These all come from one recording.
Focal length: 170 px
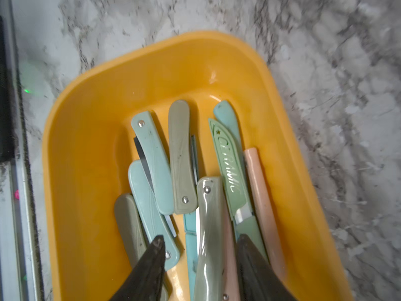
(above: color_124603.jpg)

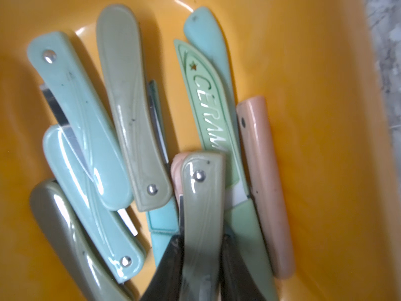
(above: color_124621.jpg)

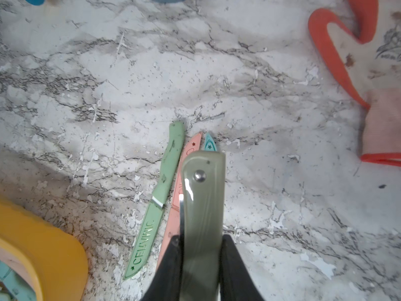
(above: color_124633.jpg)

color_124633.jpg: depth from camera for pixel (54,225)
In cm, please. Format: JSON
{"result_cm": 20.8}

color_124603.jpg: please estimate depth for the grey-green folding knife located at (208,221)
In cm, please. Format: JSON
{"result_cm": 13.8}

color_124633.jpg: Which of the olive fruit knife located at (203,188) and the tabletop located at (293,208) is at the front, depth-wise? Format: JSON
{"result": "olive fruit knife"}

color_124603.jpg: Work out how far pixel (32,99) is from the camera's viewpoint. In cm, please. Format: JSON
{"result_cm": 20.5}

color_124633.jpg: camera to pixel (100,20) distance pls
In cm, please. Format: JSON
{"result_cm": 23.5}

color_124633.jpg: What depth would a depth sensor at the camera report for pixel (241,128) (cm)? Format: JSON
{"result_cm": 19.7}

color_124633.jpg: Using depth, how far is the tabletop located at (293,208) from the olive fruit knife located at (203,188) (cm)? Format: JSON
{"result_cm": 14.6}

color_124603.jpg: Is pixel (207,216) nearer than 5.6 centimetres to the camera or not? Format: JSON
{"result": false}

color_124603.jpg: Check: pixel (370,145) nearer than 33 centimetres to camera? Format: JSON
{"result": true}

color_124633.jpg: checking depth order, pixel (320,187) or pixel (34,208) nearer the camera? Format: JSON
{"result": "pixel (320,187)"}

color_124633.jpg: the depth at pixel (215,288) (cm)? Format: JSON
{"result_cm": 8.1}

